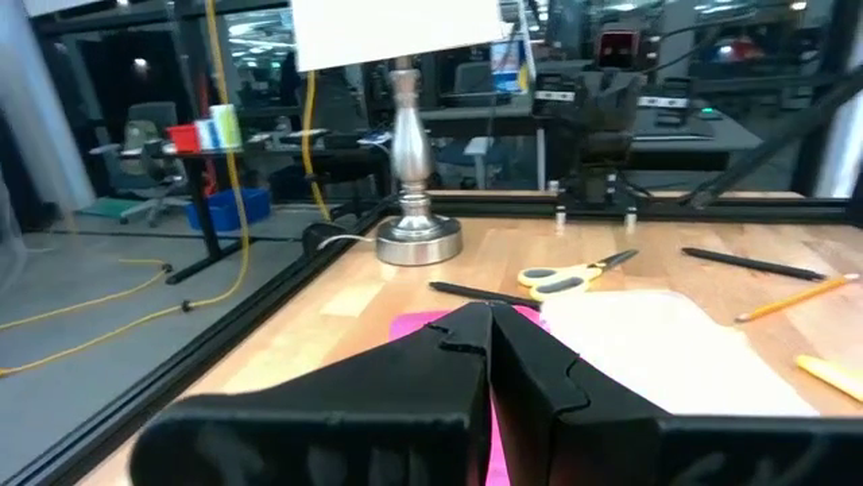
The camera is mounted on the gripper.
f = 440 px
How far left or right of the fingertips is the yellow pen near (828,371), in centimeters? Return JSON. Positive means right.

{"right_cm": 29.8}

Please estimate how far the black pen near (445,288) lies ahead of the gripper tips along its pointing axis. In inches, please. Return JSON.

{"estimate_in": 15.0}

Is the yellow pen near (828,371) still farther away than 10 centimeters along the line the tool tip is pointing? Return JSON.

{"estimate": true}

